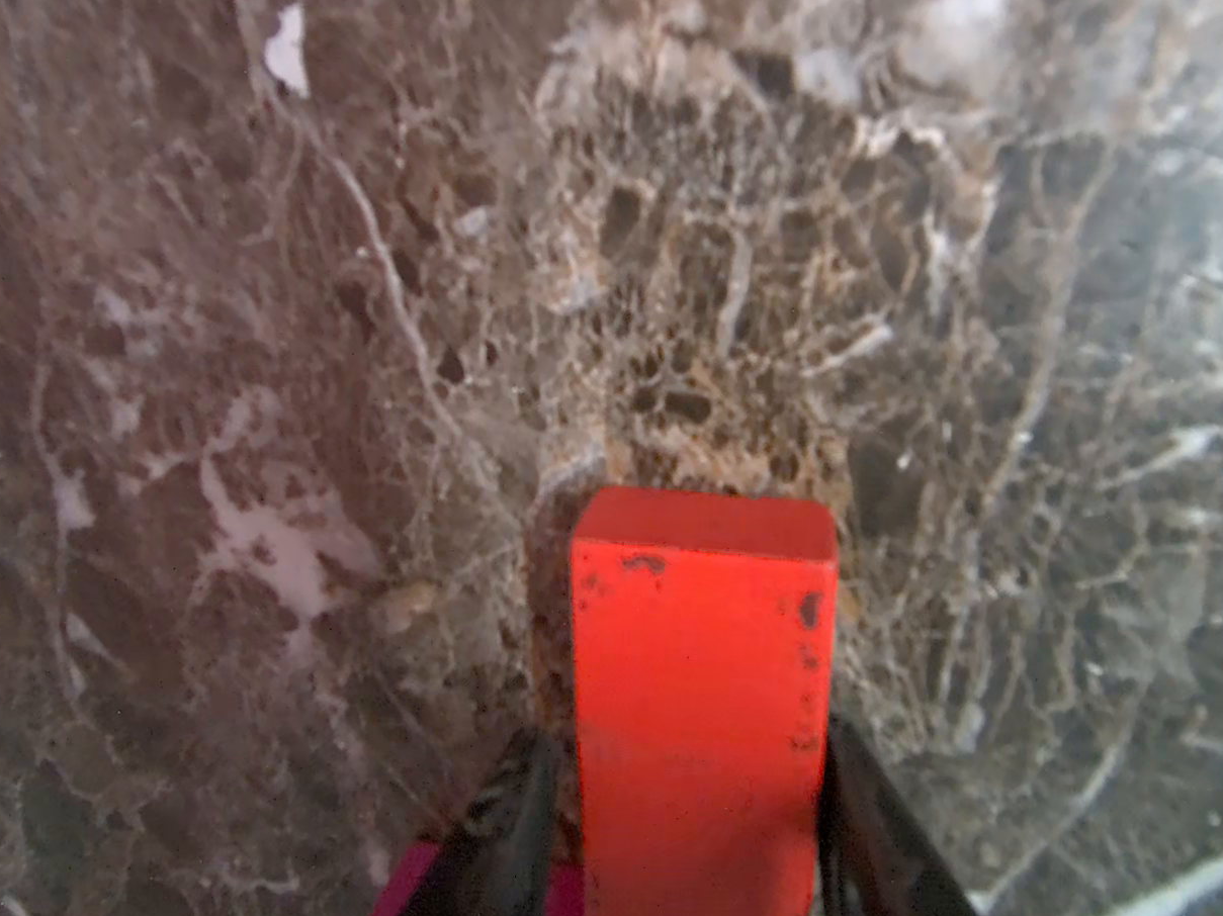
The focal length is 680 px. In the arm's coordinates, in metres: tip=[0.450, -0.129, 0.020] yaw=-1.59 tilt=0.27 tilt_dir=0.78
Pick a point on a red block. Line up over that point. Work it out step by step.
Red block: pixel (703, 712)
Spot straight below the gripper: (680, 761)
Error right in the image ≈ 0.006 m
Error up in the image ≈ 0.018 m
Image right, in the arm's axes = (cos(yaw), sin(yaw)) = (cos(-1.59), sin(-1.59)) = (-0.019, -1.000)
Image up, in the arm's axes = (-sin(yaw), cos(yaw)) = (1.000, -0.019)
Move = error right * image right + error up * image up = 0.006 * (-0.019, -1.000) + 0.018 * (1.000, -0.019) = (0.018, -0.006) m
Target = tip + move = (0.450, -0.129) + (0.018, -0.006) = (0.468, -0.135) m
Length of the move = sqrt(0.018^2 + (-0.006)^2) = 0.019 m
Lined up already (within 0.02 m)? 0.019 < 0.02, so yes
